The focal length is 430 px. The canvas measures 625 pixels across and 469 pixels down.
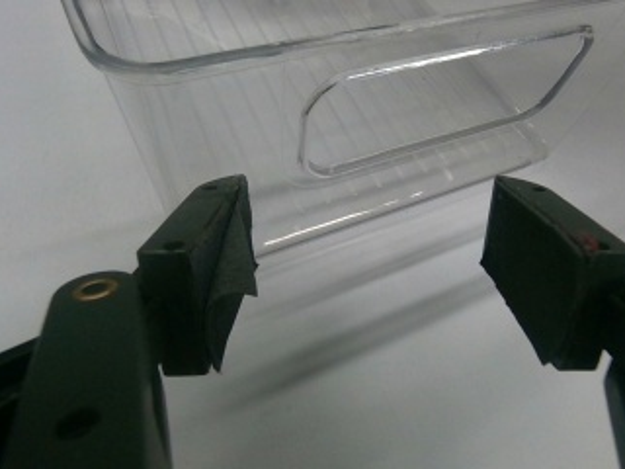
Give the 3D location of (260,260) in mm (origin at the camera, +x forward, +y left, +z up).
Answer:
(143, 17, -9)

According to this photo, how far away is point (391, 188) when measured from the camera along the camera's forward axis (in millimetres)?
161

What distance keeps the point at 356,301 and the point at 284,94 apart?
9.4 cm

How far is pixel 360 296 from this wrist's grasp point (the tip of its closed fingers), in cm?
4.2

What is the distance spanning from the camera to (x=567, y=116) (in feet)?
0.623

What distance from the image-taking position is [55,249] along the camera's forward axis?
141 millimetres

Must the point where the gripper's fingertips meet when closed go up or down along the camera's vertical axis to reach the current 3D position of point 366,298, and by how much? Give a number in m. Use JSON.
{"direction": "down", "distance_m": 0.026}

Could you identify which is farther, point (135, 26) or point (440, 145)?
point (135, 26)

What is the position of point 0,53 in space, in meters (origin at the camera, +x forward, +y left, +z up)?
(0.181, 0.124, 0.072)

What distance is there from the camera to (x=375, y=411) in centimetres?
12.3

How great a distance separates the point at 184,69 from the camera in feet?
0.236

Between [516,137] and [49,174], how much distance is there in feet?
0.602

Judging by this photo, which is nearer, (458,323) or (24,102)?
(458,323)

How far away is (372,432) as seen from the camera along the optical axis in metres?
0.120

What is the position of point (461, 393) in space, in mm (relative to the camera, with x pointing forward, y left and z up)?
(126, -46, -49)

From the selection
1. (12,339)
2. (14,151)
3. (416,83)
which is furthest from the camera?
(416,83)

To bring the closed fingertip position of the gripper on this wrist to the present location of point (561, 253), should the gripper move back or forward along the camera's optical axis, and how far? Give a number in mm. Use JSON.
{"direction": "back", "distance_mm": 30}

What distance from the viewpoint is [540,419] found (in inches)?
4.88

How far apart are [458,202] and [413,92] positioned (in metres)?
0.059

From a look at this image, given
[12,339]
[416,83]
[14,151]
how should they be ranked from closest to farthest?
[12,339] < [14,151] < [416,83]

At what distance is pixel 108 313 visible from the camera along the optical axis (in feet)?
0.227

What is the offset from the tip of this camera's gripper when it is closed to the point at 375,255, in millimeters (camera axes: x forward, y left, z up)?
(41, -8, -12)

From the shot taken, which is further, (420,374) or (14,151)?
(14,151)

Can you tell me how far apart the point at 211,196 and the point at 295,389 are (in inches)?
2.51

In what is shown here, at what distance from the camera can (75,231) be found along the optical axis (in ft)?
0.472

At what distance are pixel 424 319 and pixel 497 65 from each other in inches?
5.60

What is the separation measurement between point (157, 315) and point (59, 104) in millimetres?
132
